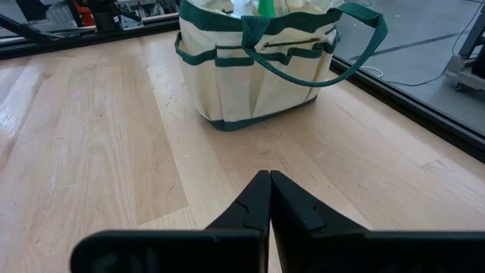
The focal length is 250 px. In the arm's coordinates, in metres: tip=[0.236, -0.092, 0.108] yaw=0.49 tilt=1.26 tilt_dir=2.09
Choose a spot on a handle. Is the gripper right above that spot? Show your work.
Handle: at (255, 23)
Where the gripper would land: below the image
Offset right in the image ≈ 0.000 m
Offset up in the image ≈ 0.152 m
Image right, in the arm's axes = (cos(yaw), sin(yaw)) = (cos(0.49), sin(0.49)) = (0.882, 0.471)
Image up, in the arm's axes = (-sin(yaw), cos(yaw)) = (-0.471, 0.882)
Move = offset right × image right + offset up × image up = 0.000 × (0.882, 0.471) + 0.152 × (-0.471, 0.882) = (-0.072, 0.134) m
New position = tip + move = (0.236, -0.092) + (-0.072, 0.134) = (0.164, 0.042) m
Length of the move = √((-0.072)² + 0.134²) = 0.152 m
Lined up (within 0.02 m)? 0.152 ≥ 0.02, so no
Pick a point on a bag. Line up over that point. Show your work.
Bag: at (253, 74)
Where the gripper would land: below the image
Offset right in the image ≈ -0.003 m
Offset up in the image ≈ 0.179 m
Image right, in the arm's axes = (cos(yaw), sin(yaw)) = (cos(0.49), sin(0.49)) = (0.882, 0.471)
Image up, in the arm's axes = (-sin(yaw), cos(yaw)) = (-0.471, 0.882)
Move = offset right × image right + offset up × image up = -0.003 × (0.882, 0.471) + 0.179 × (-0.471, 0.882) = (-0.087, 0.156) m
New position = tip + move = (0.236, -0.092) + (-0.087, 0.156) = (0.149, 0.064) m
Length of the move = √((-0.087)² + 0.156²) = 0.179 m
Lined up before moving (within 0.02 m)? 0.179 ≥ 0.02, so no
